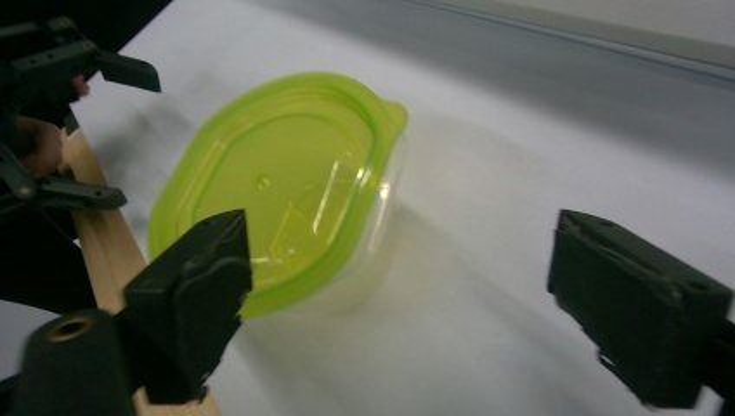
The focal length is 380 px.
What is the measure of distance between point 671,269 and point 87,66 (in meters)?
0.329

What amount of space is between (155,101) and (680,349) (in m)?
0.389

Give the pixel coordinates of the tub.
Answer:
[278, 208]

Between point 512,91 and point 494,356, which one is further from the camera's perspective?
point 512,91

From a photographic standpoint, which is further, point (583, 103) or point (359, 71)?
point (359, 71)

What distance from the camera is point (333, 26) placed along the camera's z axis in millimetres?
283

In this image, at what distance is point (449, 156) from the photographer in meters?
0.188

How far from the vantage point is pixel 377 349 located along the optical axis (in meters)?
0.159

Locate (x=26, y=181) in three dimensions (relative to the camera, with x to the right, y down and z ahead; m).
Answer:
(-0.196, -0.015, 0.215)

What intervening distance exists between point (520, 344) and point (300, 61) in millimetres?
238

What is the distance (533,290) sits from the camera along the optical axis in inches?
5.69

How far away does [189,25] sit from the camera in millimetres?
387

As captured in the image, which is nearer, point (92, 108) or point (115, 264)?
point (115, 264)

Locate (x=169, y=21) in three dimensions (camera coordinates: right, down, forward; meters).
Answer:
(-0.218, -0.205, 0.413)

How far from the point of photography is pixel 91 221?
0.289 meters

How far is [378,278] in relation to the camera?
174 mm

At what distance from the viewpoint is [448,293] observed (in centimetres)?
15.8

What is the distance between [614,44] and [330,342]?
18.8 centimetres
